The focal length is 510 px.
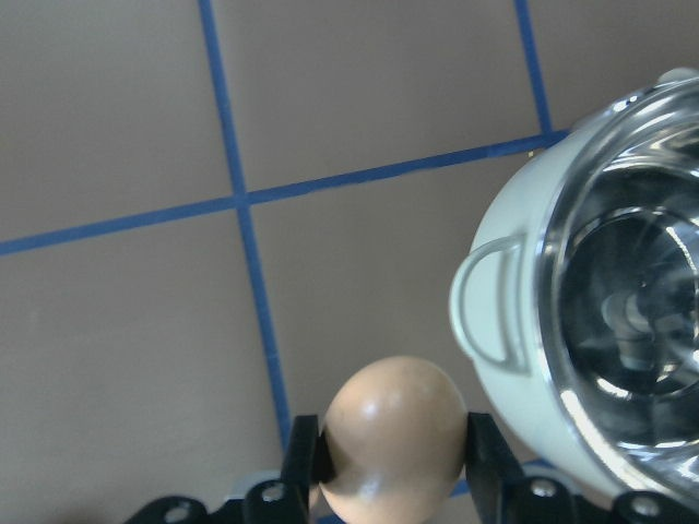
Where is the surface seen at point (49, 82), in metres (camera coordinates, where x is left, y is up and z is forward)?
(0.226, 0.133, 0.373)

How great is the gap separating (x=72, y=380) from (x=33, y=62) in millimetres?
236

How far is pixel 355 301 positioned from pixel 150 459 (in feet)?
0.604

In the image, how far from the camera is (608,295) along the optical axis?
13.33 inches

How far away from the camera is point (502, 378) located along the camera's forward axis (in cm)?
28.7

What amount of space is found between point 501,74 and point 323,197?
0.170 m

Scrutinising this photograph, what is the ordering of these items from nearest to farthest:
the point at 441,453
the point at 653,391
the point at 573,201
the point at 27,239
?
1. the point at 441,453
2. the point at 573,201
3. the point at 653,391
4. the point at 27,239

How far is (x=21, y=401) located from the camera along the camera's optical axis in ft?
1.168

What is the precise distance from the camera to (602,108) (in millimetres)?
399

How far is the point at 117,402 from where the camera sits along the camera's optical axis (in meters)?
0.360

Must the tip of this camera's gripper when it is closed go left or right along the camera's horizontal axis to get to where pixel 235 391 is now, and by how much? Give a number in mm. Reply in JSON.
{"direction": "left", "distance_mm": 98}

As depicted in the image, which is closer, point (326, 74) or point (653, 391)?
point (653, 391)

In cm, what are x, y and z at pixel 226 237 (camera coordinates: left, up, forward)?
(9.4, 1.7, 37.3)

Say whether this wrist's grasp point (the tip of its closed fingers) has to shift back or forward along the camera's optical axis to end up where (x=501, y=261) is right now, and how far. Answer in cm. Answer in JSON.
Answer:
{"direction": "forward", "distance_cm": 12.0}

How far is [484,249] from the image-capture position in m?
0.286

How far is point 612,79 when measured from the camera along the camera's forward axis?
40.1 centimetres

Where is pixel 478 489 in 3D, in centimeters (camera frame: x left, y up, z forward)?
(-3.5, -6.4, 14.1)

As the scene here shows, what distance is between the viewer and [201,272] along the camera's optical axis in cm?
37.0

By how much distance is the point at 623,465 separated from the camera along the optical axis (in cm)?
25.3

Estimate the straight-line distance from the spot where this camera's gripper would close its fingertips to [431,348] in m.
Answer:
0.222

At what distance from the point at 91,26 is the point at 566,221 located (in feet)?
1.191

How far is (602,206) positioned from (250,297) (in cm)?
24.9

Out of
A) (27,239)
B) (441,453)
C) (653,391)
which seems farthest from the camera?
(27,239)

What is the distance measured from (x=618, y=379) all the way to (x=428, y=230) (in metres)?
0.164

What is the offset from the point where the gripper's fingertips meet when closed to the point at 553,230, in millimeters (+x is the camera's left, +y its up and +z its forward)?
(-91, 74, 101)

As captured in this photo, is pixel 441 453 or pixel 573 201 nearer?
pixel 441 453

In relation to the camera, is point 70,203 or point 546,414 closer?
point 546,414
